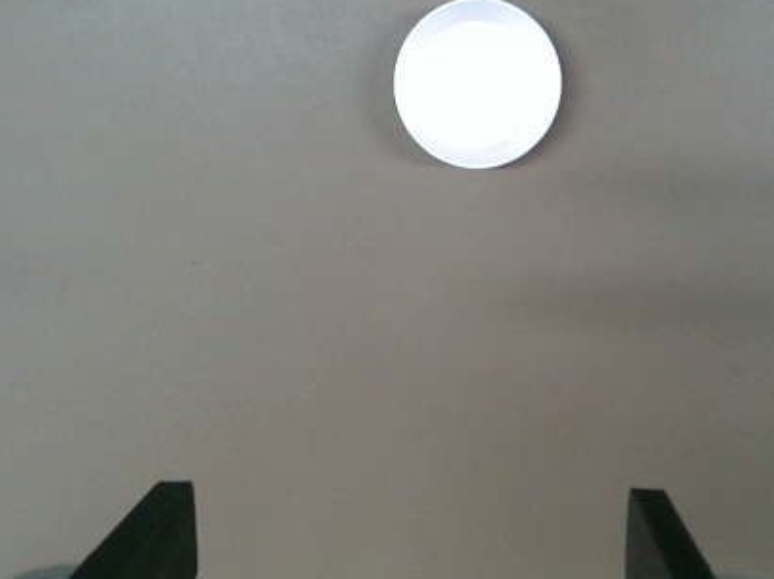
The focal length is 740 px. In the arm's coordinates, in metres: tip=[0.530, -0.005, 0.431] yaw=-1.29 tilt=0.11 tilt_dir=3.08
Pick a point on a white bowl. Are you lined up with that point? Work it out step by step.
White bowl: at (477, 80)
Going straight down, the gripper lands at: (464, 229)
Offset right in the picture: about 0.013 m
Offset up in the picture: about 0.116 m
Picture right, in the arm's axes = (cos(yaw), sin(yaw)) = (cos(-1.29), sin(-1.29)) = (0.277, -0.961)
Picture up, in the arm's axes = (-sin(yaw), cos(yaw)) = (0.961, 0.277)
Move = offset right * picture right + offset up * picture up = 0.013 * (0.277, -0.961) + 0.116 * (0.961, 0.277) = (0.115, 0.020) m
New position = tip + move = (0.530, -0.005) + (0.115, 0.020) = (0.645, 0.015) m
Distance to move = sqrt(0.115^2 + 0.020^2) = 0.117 m
Lined up (within 0.02 m)? 0.117 >= 0.02, so no
